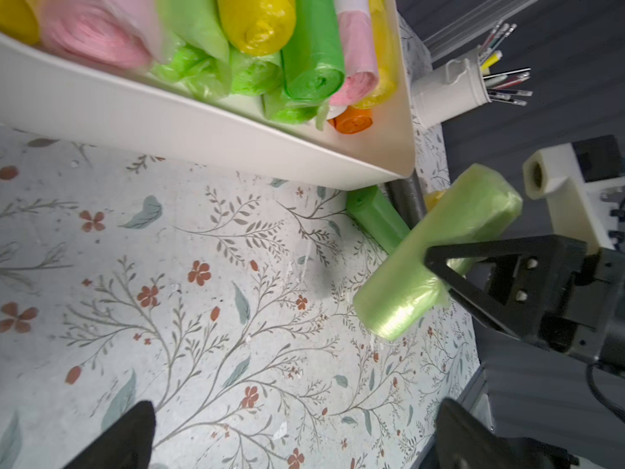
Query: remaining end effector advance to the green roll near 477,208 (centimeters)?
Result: 13.4 cm
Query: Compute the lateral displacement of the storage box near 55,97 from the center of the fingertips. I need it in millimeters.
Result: left: 90 mm
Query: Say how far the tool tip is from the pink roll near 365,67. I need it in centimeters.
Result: 23.9 cm
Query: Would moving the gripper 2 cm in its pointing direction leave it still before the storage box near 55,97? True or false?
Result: true
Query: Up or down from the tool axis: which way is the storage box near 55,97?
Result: up
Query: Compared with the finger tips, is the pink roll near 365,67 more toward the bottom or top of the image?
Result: top
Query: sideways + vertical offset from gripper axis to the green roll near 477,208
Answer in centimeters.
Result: right: 13.3 cm; up: 2.3 cm
